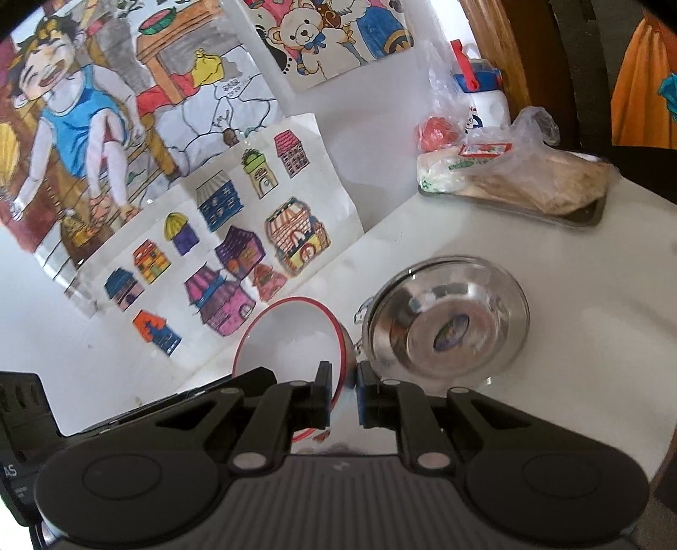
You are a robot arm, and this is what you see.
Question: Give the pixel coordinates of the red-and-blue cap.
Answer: 486,81

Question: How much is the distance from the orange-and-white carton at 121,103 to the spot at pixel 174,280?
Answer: no orange-and-white carton in this image

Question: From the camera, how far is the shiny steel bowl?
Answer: 311 mm

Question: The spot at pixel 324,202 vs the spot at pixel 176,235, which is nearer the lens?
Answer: the spot at pixel 176,235

